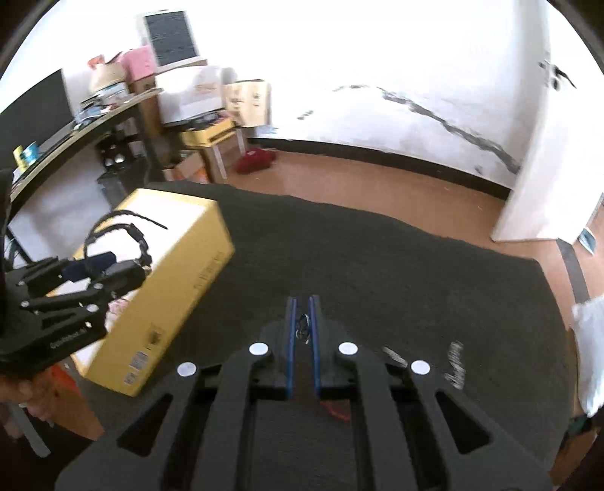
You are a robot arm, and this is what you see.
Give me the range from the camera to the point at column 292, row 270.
35.8 cm
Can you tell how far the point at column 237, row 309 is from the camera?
31.6 cm
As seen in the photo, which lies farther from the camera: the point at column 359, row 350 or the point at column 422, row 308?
the point at column 422, row 308
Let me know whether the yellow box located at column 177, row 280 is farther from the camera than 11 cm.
yes
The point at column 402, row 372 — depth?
6.1 cm
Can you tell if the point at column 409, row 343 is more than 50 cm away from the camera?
no
